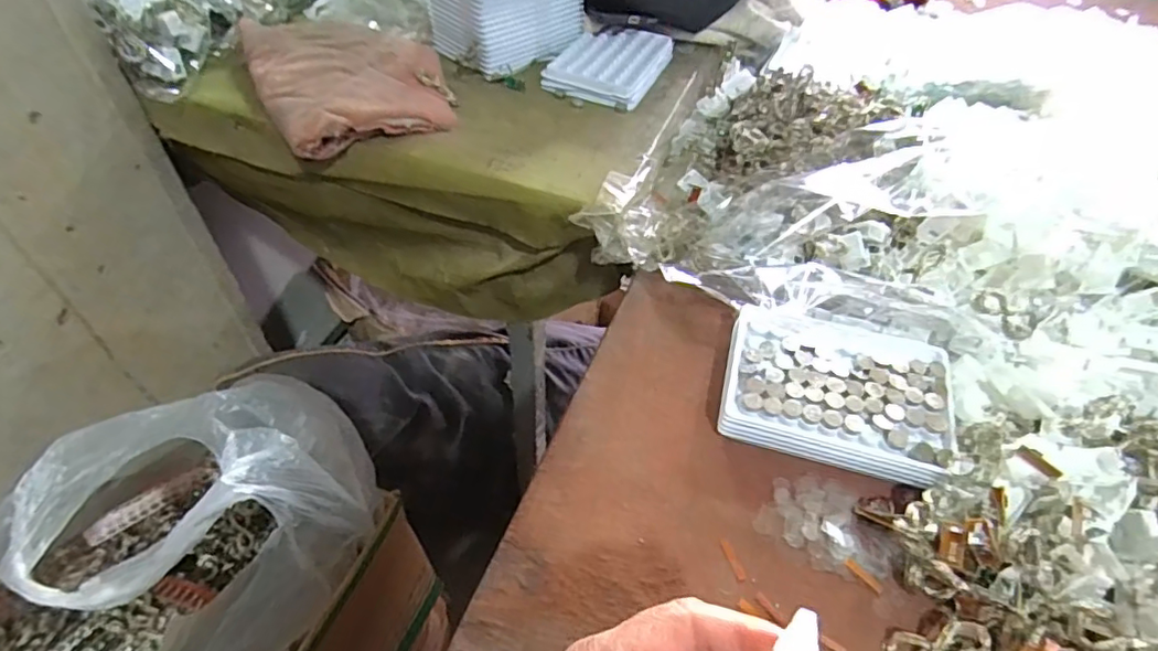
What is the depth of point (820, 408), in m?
0.38
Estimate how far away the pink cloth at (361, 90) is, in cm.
55.4
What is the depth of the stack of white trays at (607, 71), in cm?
60.5
